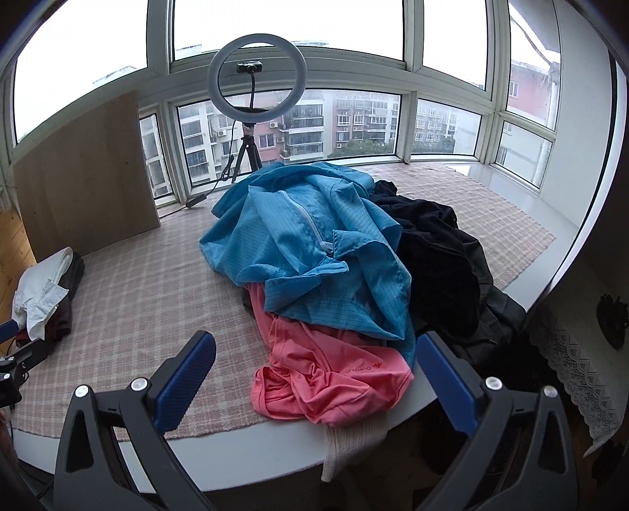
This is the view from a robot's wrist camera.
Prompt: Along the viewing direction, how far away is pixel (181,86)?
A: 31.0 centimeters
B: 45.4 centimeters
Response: B

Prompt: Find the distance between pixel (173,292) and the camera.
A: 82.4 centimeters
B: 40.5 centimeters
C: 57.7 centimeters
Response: B

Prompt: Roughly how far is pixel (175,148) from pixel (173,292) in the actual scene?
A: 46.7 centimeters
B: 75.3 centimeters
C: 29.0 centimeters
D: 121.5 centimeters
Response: A

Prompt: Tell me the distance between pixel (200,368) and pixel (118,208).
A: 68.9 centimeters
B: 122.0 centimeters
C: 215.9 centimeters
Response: A

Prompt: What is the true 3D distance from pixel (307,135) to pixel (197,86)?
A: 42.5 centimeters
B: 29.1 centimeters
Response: A

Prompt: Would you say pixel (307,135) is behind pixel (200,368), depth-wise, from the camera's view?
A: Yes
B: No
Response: A

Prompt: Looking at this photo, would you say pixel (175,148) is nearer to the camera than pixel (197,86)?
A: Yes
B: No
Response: B

